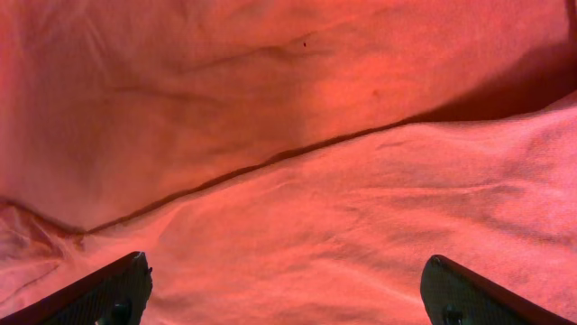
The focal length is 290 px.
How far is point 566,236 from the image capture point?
15.9 cm

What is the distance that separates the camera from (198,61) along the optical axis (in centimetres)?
21.4

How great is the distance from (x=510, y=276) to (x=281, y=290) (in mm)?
147

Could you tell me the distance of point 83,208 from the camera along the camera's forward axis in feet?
0.90

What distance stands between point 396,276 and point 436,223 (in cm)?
4.4

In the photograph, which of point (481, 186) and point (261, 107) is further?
point (261, 107)

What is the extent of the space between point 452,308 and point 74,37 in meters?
0.32

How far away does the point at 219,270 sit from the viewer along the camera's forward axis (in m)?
0.23

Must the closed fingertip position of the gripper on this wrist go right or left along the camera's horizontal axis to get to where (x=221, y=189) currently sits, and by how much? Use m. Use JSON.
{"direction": "left", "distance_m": 0.049}

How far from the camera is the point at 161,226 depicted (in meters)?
0.25

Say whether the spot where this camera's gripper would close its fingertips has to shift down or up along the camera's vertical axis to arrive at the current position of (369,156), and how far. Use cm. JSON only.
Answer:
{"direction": "up", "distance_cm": 3.8}

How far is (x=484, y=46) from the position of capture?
0.16 metres

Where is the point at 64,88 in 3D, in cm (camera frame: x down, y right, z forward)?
(-6.5, -19.9, 26.0)

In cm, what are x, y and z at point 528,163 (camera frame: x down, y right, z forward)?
(0.1, 13.3, 15.8)

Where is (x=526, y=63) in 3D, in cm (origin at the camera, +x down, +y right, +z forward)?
(-5.2, 12.8, 15.4)

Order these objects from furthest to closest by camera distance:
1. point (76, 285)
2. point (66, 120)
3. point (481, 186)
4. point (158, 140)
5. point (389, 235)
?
point (66, 120) → point (158, 140) → point (389, 235) → point (481, 186) → point (76, 285)

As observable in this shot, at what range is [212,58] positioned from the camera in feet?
0.69

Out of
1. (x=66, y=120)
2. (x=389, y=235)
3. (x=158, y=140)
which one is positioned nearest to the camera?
(x=389, y=235)

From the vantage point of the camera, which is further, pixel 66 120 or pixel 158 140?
pixel 66 120

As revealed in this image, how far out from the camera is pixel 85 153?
264mm

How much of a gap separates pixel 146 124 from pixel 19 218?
0.20 meters

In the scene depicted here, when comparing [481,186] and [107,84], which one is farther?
[107,84]

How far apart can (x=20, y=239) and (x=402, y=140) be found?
390 mm

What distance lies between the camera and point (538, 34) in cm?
15.1

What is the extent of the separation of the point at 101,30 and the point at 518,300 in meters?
0.30

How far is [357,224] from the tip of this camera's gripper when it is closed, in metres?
0.11

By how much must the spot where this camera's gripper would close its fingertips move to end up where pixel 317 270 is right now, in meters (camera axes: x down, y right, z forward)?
(0.042, 0.023, 0.113)
